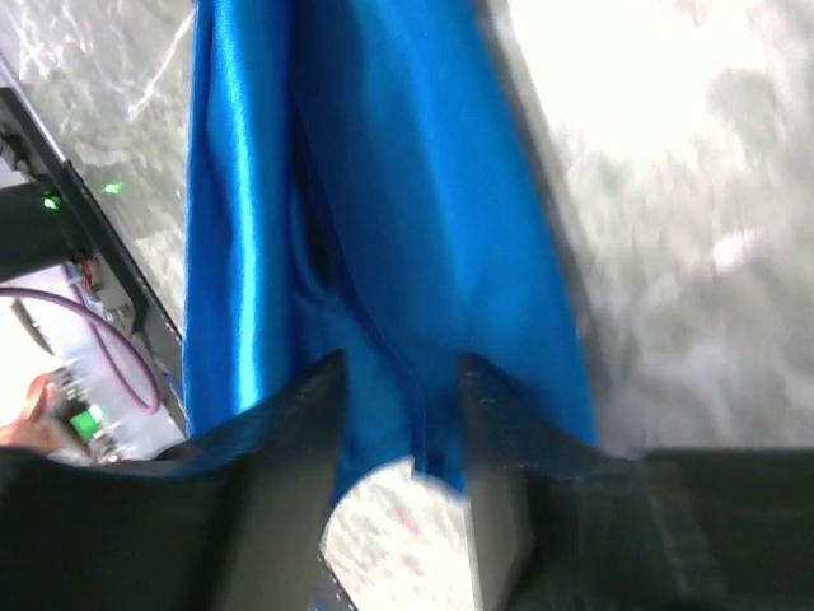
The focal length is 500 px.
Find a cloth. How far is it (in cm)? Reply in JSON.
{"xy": [365, 222], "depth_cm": 14.7}
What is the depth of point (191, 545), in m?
0.056
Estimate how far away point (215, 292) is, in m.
0.136
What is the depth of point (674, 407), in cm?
11.8
